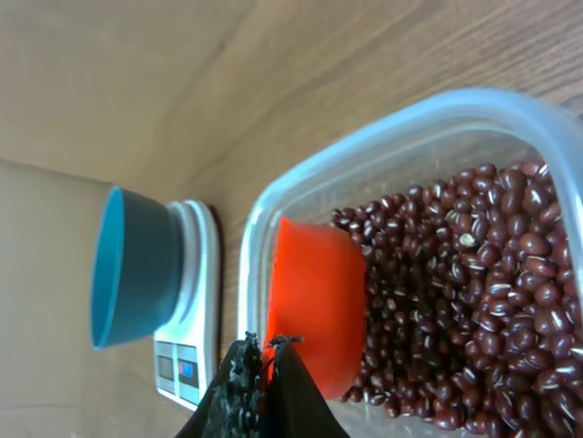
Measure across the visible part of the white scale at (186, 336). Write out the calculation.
Actual size ≈ 21.4 cm
Edge pixels: (183, 404), (190, 199)
Size in the image = √((190 - 183)² + (404 - 199)²) = 205 px
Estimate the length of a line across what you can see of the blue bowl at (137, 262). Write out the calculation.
Actual size ≈ 13.7 cm
Edge pixels: (127, 340), (147, 198)
Size in the image = √((147 - 127)² + (340 - 198)²) = 143 px
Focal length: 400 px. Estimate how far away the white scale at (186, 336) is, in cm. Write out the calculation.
Depth = focal length · actual size / size in the image = 400 · 21.4 / 205 = 41.8 cm
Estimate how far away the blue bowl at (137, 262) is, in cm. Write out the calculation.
Depth = focal length · actual size / size in the image = 400 · 13.7 / 143 = 38.3 cm
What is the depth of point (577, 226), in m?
0.08
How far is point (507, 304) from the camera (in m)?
0.13
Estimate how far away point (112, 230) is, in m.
0.47
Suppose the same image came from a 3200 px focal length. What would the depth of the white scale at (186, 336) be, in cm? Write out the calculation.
Depth = focal length · actual size / size in the image = 3200 · 21.4 / 205 = 334.0 cm
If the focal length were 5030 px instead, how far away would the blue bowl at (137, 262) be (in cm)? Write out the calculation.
Depth = focal length · actual size / size in the image = 5030 · 13.7 / 143 = 481.9 cm
